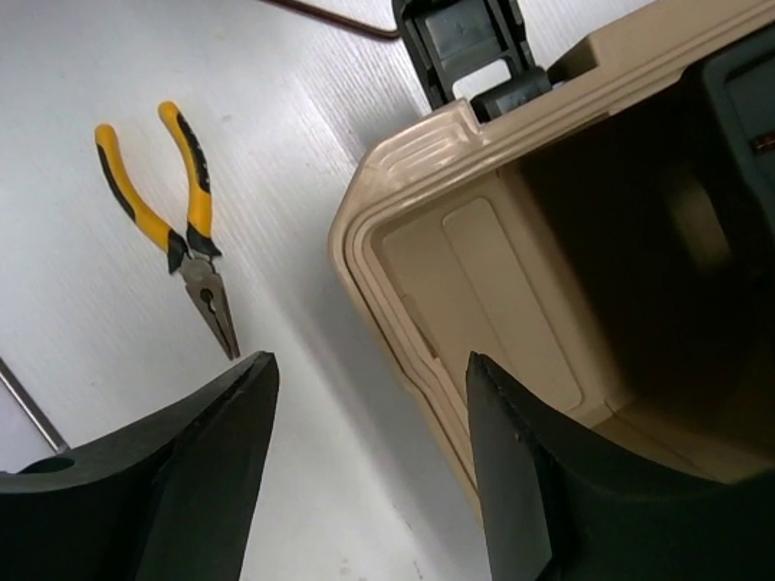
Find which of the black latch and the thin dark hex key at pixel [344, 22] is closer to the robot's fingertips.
Pretty sure it's the black latch.
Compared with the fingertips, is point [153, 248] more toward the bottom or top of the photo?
Point [153, 248] is closer to the top edge than the fingertips.
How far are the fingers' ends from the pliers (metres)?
I'd put it at 0.247 m.
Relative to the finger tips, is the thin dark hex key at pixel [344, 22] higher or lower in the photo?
In the photo, the thin dark hex key at pixel [344, 22] appears higher than the finger tips.
